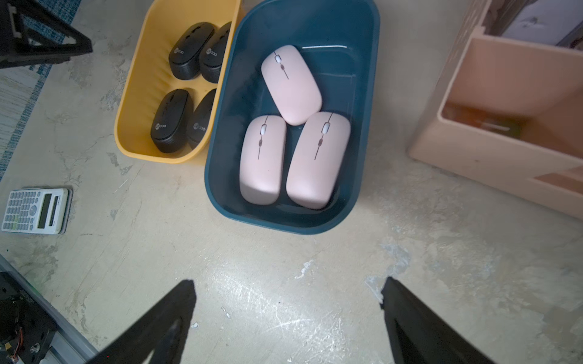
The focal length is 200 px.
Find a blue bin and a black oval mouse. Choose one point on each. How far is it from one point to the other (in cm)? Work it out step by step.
Blue bin: pixel (331, 29), depth ≈ 25.8 cm
Black oval mouse: pixel (183, 57), depth ≈ 32.4 cm
Offset across the image ≈ 22.1 cm
Depth offset = 32.4 - 25.8 = 6.6 cm
Straight-line distance = √(offset across the image² + depth offset²) = √(22.1² + 6.6²) = 23.1 cm
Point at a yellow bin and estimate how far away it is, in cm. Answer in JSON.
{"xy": [171, 15], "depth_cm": 33.2}
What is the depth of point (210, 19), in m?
0.340
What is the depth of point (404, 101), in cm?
24.5
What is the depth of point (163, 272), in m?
0.299
